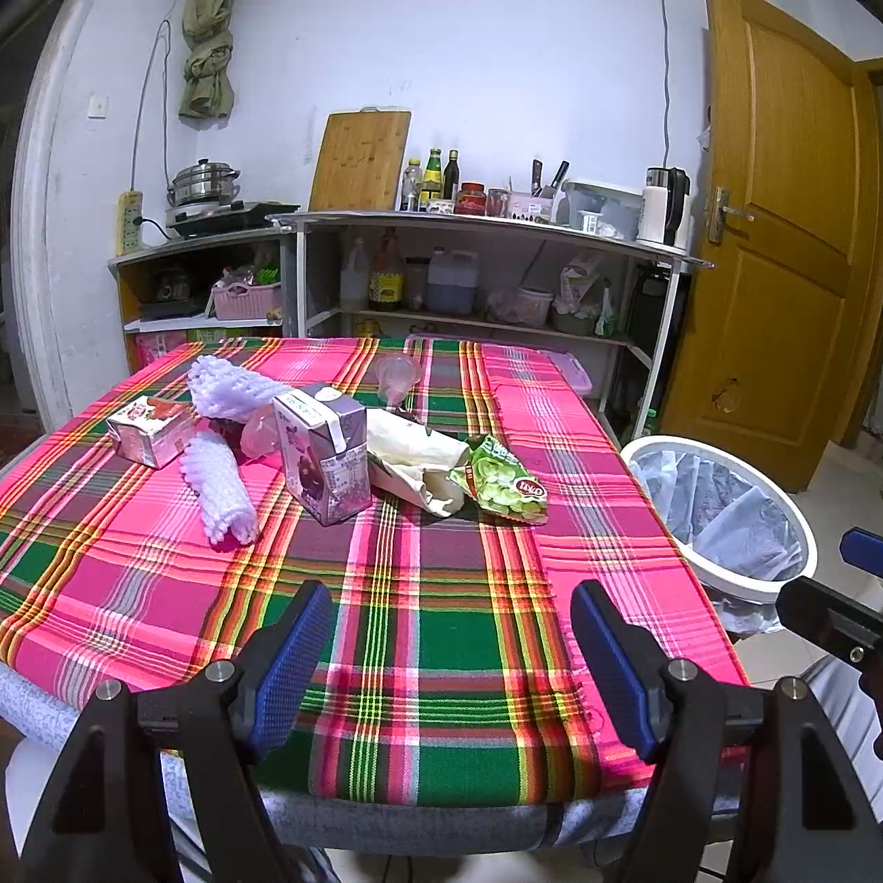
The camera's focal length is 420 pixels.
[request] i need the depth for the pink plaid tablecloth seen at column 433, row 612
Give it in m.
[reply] 0.198 meters
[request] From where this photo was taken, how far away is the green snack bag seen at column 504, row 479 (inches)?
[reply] 10.1 inches
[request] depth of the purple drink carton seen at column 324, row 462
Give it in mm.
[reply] 218 millimeters
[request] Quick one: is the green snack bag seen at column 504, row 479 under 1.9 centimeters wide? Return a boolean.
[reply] false
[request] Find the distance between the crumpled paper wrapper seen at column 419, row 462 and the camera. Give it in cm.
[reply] 25.3 centimeters
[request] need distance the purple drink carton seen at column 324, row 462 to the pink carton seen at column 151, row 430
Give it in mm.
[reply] 181 millimeters
